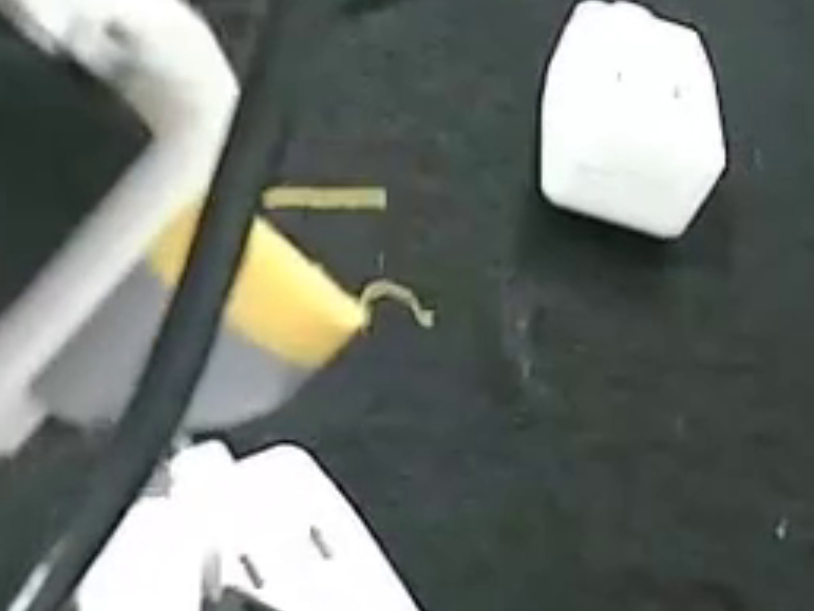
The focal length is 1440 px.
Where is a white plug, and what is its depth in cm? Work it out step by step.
Pixel: (628, 90)
Edges: (605, 218), (665, 21)
Apparent size = sqrt((665 - 605)^2 + (218 - 21)^2) = 206 px
True size ≈ 4.1 cm
Depth = focal length * true size / apparent size = 1440 * 4.1 / 206 = 28.7 cm
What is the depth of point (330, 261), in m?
0.259
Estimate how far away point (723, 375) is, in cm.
26.5
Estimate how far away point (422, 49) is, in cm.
29.2
